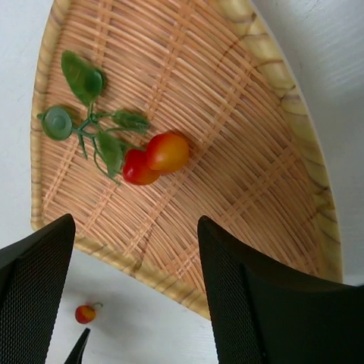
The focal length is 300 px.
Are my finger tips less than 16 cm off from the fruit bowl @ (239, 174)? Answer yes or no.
yes
